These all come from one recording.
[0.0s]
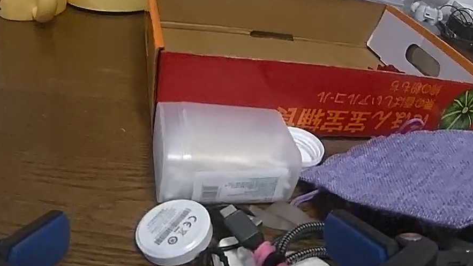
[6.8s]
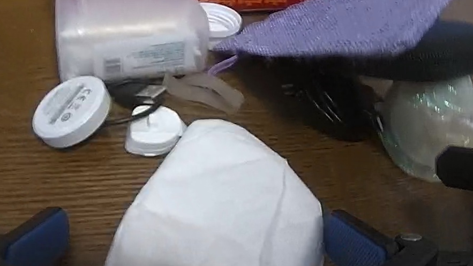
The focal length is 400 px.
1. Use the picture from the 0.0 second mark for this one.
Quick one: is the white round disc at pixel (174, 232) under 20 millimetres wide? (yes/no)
no
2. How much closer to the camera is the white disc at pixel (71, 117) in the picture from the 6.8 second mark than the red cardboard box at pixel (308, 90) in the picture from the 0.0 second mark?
101 millimetres
